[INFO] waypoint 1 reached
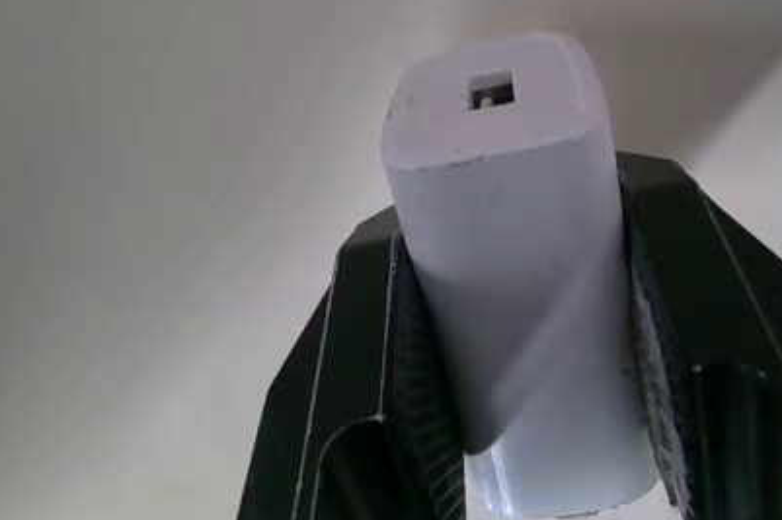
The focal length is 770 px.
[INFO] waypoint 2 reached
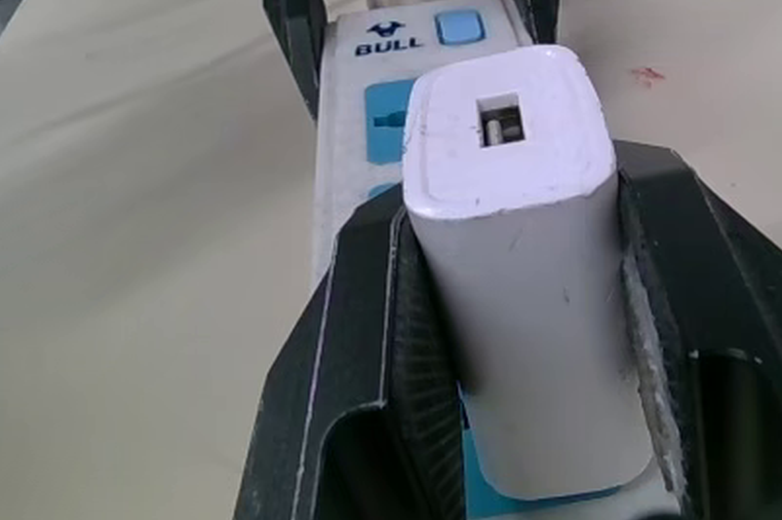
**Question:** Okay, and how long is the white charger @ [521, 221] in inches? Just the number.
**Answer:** 2.2

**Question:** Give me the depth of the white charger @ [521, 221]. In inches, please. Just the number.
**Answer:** 3.0

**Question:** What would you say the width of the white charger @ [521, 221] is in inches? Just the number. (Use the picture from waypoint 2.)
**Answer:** 0.8

